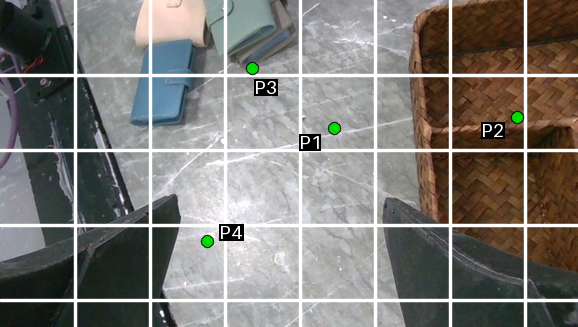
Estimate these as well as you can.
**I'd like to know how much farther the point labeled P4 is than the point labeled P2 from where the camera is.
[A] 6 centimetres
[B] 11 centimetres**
A

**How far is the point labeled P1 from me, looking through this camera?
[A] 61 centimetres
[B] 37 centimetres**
B

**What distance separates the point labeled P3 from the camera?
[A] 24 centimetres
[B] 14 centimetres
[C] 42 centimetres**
C

